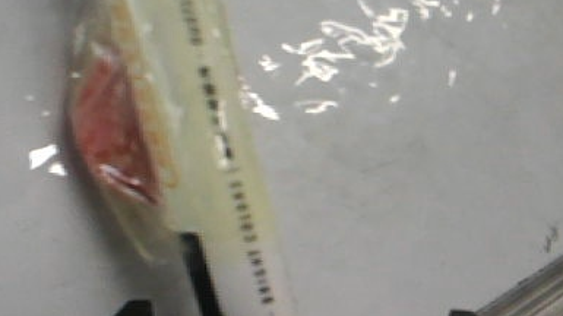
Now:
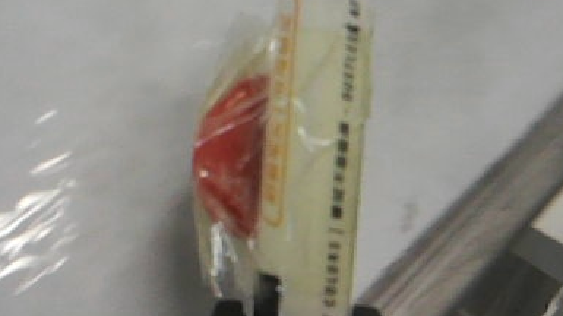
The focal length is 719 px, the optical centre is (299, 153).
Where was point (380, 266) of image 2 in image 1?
[515, 281]
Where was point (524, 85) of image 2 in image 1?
out of view
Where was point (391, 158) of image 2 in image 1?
[545, 181]
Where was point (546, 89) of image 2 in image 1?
out of view
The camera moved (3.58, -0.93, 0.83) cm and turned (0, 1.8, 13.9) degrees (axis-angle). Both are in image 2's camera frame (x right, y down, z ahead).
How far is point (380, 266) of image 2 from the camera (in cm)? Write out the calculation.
Match in image 1: (515, 281)
Lens distortion: small
With the camera's turn undone = (515, 281) rotated by (0, -1.8, -13.9) degrees = (515, 227)
Shift in x = 515 − 380 = 135 px
Pixels from centre = 515 − 299 = 216 px
Depth = (focal length × move right − pixels from centre × move ahead) / shift = (719 × 3.58 − 216 × 0.83) / 135 = (2574.02 − 179.28) / 135 = 2394.74 / 135 = 17.7 cm
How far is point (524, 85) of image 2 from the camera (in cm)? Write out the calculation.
Match in image 1: out of view, so can't triangulate
Estimated depth ≈ 22.3 cm
